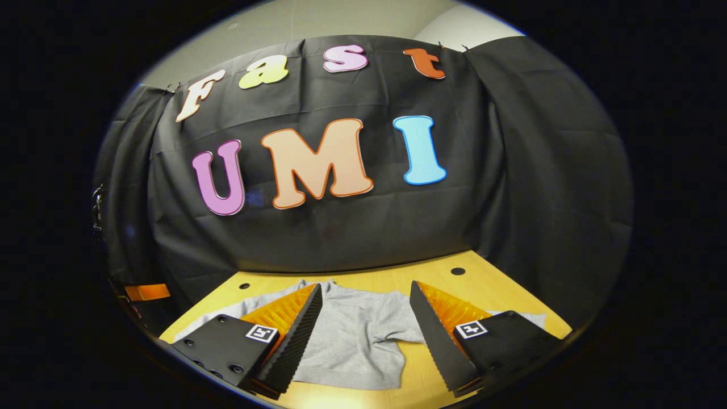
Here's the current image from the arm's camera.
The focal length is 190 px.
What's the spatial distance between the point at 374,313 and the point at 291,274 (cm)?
41.8
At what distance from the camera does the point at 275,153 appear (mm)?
542
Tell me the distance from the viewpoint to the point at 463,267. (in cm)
56.1
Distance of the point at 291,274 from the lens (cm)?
66.6
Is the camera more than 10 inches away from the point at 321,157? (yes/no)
Yes
